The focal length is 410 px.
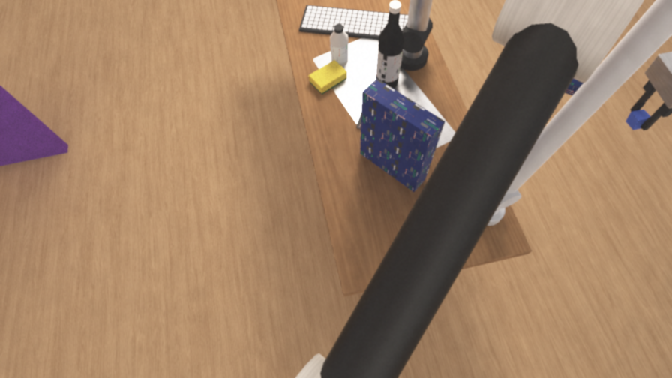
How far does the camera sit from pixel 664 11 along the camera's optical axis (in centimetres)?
56.1

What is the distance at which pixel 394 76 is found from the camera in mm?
1297

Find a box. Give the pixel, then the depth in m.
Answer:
(398, 134), 1.011 m

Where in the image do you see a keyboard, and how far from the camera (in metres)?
(350, 20), 1.481 metres

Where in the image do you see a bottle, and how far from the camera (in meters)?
[390,48], 1.186 meters

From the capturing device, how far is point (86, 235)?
1856 millimetres

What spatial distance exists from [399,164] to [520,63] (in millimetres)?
751

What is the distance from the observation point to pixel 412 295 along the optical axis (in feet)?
1.221

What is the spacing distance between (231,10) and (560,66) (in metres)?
2.494

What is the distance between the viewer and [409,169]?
3.601 feet

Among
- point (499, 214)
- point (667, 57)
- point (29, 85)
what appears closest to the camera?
point (667, 57)

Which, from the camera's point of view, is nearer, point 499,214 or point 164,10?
point 499,214

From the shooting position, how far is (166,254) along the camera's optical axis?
1801mm

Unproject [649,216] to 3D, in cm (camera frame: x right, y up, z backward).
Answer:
(138.4, -12.1, -180.3)

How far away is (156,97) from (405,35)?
151.2cm

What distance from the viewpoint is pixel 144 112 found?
2.161 meters

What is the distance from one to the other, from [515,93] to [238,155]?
69.96 inches

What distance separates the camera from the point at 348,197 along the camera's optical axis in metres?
1.177

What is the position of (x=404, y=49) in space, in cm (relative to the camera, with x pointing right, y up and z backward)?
(22.2, 45.2, -131.8)

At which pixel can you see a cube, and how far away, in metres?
(637, 118), 0.915 metres

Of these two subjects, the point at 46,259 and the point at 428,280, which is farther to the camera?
the point at 46,259
